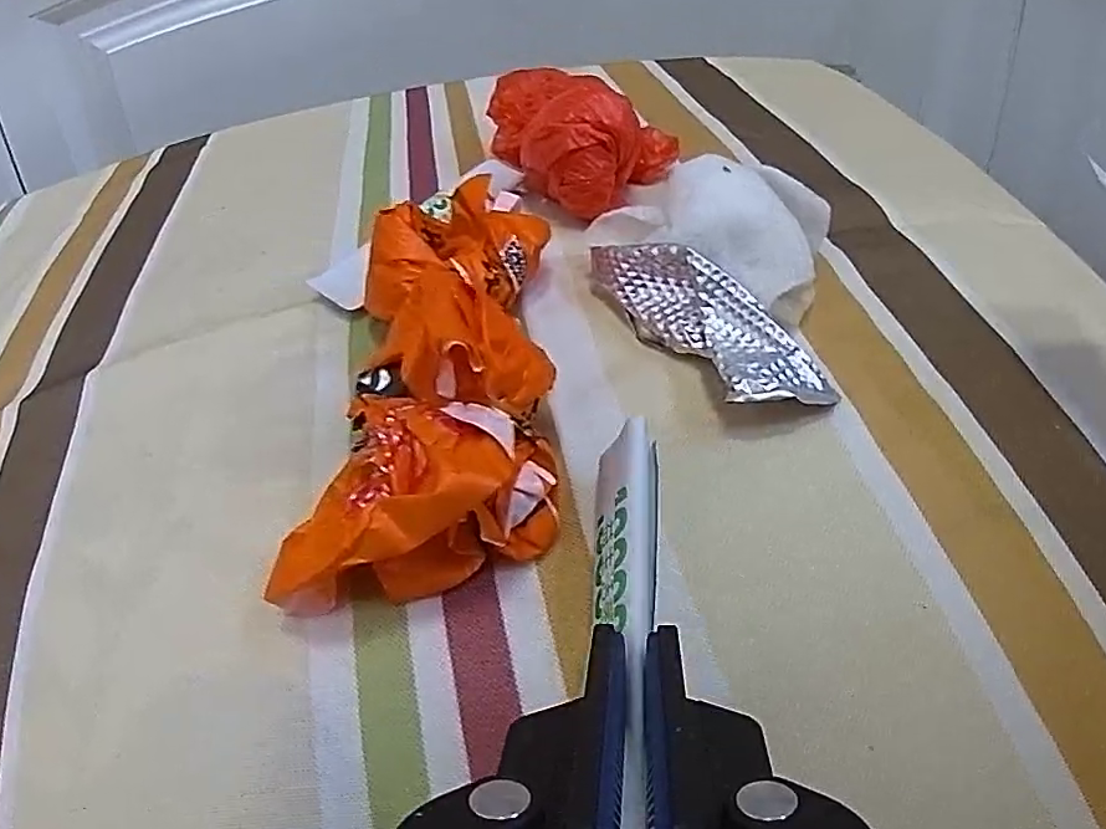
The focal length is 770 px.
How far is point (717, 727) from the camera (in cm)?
9.7
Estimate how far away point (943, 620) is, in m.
0.149
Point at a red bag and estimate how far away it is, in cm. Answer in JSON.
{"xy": [574, 139], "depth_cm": 23.1}
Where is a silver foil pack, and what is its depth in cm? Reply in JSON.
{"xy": [717, 326], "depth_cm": 19.4}
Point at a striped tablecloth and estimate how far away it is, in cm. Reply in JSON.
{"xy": [885, 531], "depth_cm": 16.6}
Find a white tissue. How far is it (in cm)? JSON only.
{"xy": [748, 233], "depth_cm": 20.5}
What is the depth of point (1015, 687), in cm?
13.7
